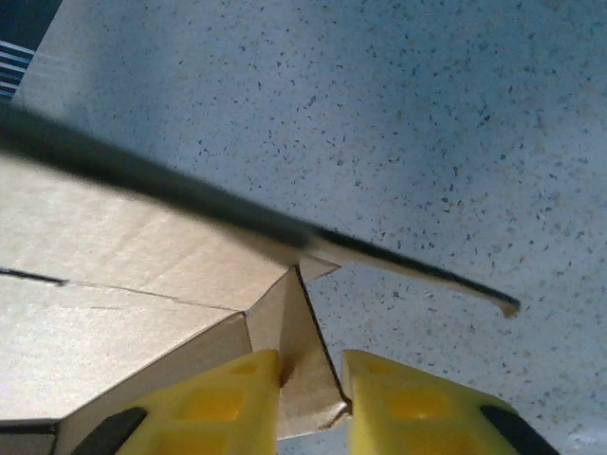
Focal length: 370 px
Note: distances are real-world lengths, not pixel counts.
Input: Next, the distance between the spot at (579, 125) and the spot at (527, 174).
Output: 2.7 cm
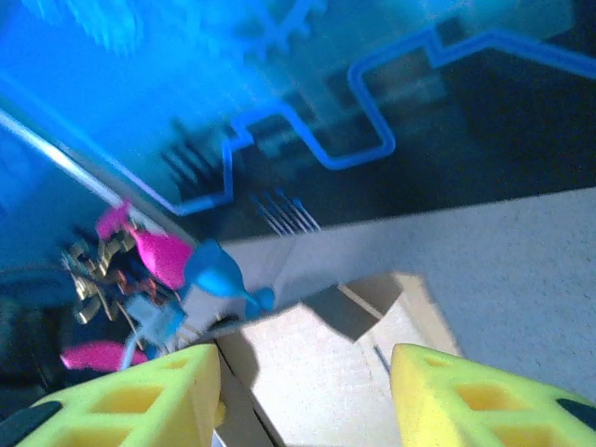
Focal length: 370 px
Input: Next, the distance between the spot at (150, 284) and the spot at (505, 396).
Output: 66.8 cm
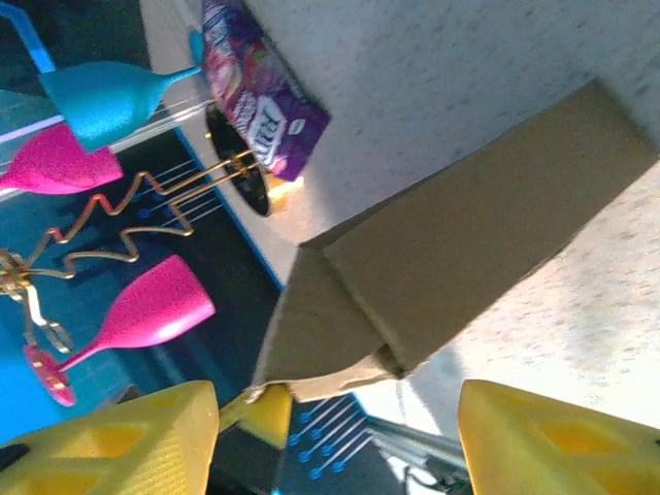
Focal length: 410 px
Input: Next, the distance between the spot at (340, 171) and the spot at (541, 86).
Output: 20.0 cm
